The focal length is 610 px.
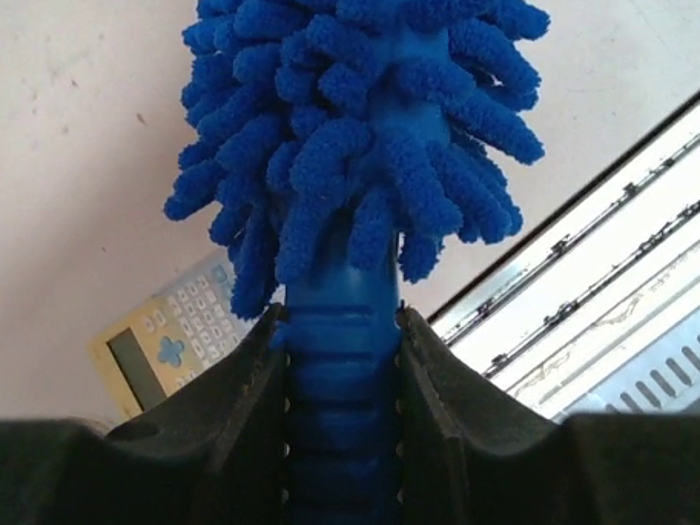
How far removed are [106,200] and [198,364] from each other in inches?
5.47

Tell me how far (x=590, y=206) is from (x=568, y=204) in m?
0.012

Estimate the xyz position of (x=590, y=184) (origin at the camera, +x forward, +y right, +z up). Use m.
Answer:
(0.358, 0.144, 0.046)

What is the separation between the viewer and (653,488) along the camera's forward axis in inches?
1.32

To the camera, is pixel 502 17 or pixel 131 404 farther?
pixel 131 404

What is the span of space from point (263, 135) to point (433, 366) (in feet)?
0.179

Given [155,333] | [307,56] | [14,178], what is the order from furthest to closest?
[14,178] > [155,333] > [307,56]

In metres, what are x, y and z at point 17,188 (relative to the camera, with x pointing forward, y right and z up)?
(0.450, -0.251, 0.056)

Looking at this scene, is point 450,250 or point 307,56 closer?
point 307,56

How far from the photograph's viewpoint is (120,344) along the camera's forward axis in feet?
1.369

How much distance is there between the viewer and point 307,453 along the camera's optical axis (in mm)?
119

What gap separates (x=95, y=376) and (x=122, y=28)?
0.827ft

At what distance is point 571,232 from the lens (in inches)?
14.12

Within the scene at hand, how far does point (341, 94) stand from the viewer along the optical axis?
0.355 ft

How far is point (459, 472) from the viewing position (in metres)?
0.066

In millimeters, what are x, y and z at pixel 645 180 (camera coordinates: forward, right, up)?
(349, 173, 48)

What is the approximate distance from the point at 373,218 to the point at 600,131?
29.2 centimetres

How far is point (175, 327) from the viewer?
15.93 inches

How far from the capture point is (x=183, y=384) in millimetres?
405

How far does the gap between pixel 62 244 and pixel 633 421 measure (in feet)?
1.532

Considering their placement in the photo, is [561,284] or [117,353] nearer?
[561,284]

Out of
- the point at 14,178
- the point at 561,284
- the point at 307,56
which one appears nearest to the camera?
the point at 307,56

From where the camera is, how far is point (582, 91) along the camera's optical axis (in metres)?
0.356
